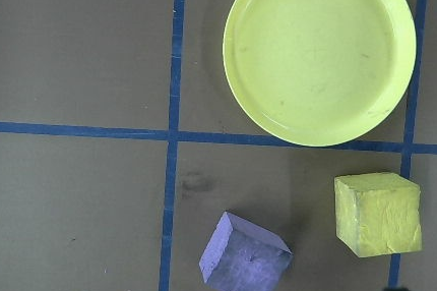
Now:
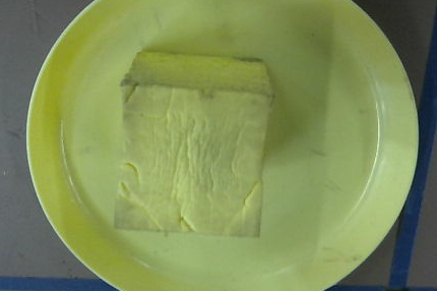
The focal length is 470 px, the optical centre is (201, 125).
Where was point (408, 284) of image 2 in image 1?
[413, 142]
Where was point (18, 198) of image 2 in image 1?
[201, 79]
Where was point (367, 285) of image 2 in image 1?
[392, 141]
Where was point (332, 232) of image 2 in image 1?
[373, 103]
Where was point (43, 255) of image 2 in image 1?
[208, 117]
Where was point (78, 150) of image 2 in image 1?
[240, 49]
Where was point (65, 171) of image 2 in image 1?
[232, 60]
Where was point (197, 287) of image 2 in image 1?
[299, 134]
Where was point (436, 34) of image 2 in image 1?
out of view
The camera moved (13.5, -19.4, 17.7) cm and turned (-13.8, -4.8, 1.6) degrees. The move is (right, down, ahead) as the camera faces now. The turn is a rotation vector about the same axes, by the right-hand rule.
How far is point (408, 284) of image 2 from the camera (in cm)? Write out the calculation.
In image 1: (413, 142)
Lens distortion: small
Without the rotation = (413, 142) rotated by (13.8, 4.8, -1.6) degrees = (467, 19)
Shift in y = 19 − 284 = -265 px
Pixels from centre = 19 − 125 = -106 px
Depth = (focal length × move down − pixels from centre × move ahead) / shift = (470 × (-19.4) − (-106) × 17.7) / (-265) = (-9118 − (-1876.2)) / (-265) = -7241.8 / (-265) = 27.3 cm
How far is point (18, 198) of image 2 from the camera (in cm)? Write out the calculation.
In image 1: (201, 79)
Lens distortion: small
Without the rotation = (201, 79) rotated by (13.8, 4.8, -1.6) degrees = (239, -41)
Shift in y = -41 − 198 = -239 px
Pixels from centre = -41 − 125 = -166 px
Depth = (focal length × move down − pixels from centre × move ahead) / shift = (470 × (-19.4) − (-166) × 17.7) / (-239) = (-9118 − (-2938.2)) / (-239) = -6179.8 / (-239) = 25.9 cm
